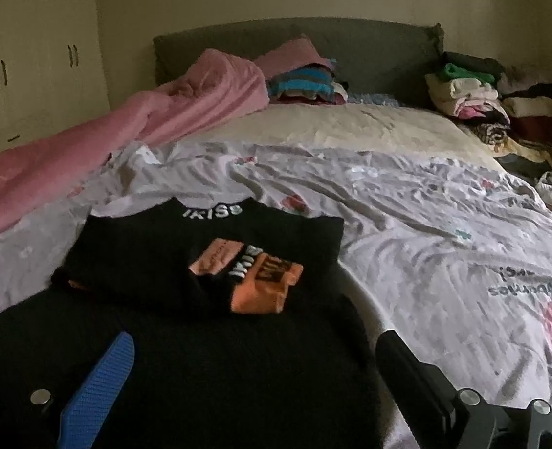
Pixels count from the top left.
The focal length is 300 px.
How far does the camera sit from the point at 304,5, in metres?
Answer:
1.821 metres
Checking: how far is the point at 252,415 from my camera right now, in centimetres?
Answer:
18.9 centimetres
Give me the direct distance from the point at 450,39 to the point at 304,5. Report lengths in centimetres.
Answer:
112.7 centimetres
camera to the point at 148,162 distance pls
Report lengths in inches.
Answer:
29.9 inches
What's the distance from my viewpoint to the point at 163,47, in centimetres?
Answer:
200.1 centimetres
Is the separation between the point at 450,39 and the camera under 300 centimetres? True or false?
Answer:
true
